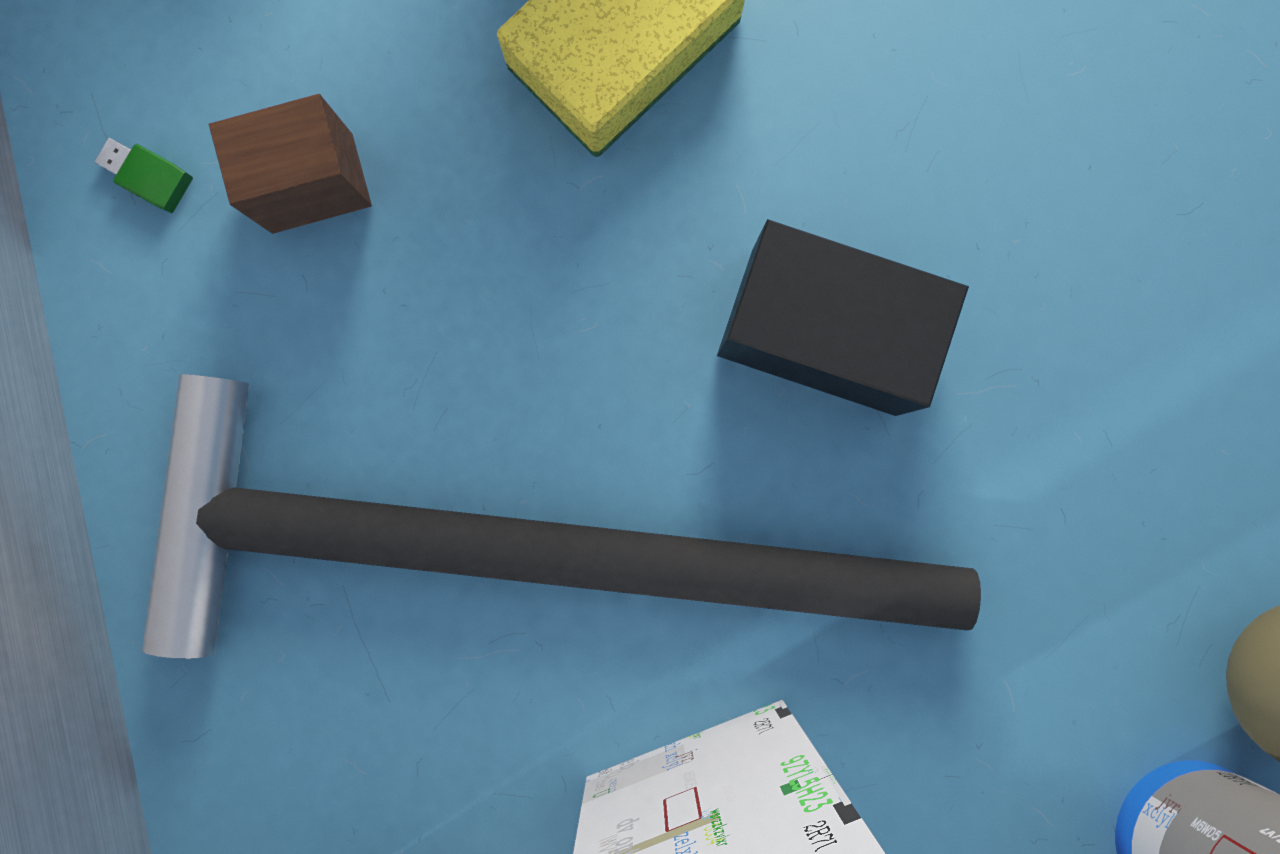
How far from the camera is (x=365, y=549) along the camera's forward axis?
1.375 feet

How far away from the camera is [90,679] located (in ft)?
1.379

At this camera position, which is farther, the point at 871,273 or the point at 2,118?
the point at 2,118

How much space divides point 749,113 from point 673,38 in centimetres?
5.2

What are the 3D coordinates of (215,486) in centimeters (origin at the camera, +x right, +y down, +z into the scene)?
(-16.7, 2.3, 42.2)

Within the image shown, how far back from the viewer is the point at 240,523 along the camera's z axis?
418mm

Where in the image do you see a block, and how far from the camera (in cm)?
(290, 164), 40.3 cm

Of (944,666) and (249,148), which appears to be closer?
(249,148)

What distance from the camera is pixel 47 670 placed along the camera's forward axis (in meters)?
0.393

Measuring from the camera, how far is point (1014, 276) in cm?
44.9

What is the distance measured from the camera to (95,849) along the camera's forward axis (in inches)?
15.66

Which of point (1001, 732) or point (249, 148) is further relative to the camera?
point (1001, 732)

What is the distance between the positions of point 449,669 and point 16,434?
189 millimetres

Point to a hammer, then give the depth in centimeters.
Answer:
[482, 546], 41.8 centimeters

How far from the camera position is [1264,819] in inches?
14.48

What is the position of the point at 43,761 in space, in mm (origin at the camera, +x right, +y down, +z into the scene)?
(-211, 118, 378)

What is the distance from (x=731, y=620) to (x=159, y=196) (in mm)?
294

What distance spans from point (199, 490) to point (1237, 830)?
0.399 metres

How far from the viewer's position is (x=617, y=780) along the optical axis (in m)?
0.414
